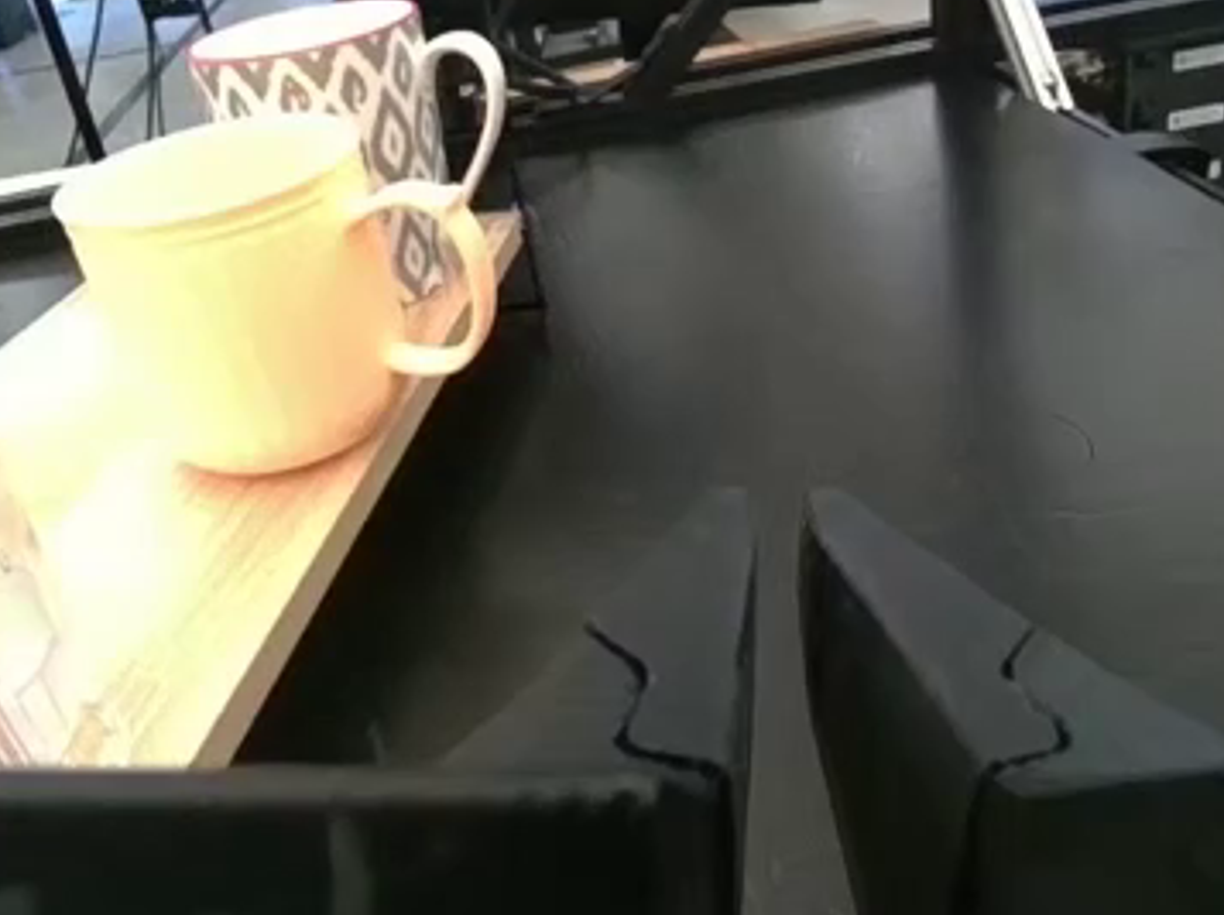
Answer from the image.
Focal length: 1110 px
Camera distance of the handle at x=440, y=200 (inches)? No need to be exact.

12in

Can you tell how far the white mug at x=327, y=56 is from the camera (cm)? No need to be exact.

36cm

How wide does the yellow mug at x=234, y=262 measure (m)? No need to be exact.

0.11m

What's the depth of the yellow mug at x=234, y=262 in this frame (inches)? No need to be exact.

12in

